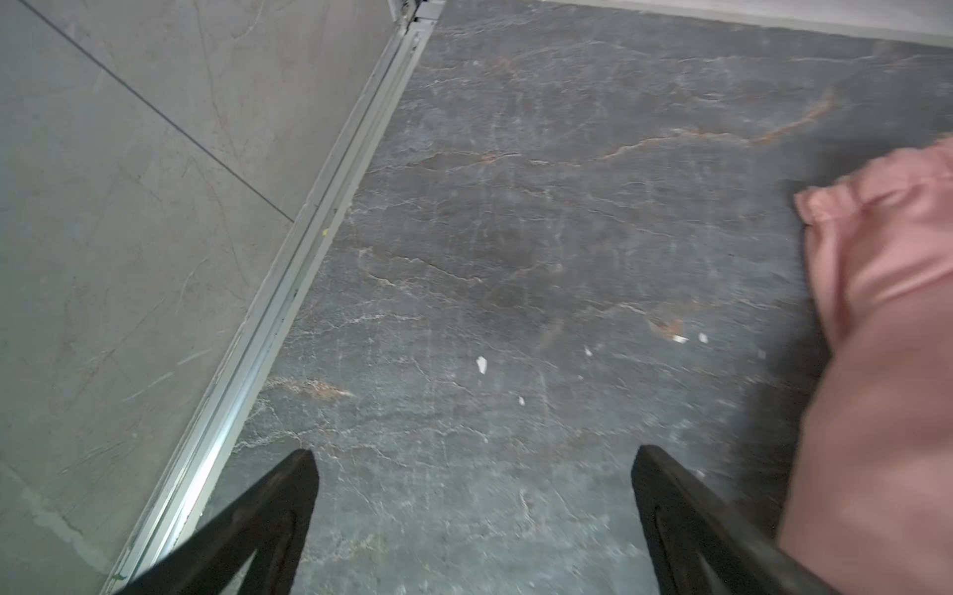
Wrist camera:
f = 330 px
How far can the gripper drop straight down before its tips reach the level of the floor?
125 mm
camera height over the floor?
229 mm
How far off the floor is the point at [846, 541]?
62 mm
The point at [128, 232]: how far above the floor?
67 mm
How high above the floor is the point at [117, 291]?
54 mm
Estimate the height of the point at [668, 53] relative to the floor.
0 mm
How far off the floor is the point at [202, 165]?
52 mm
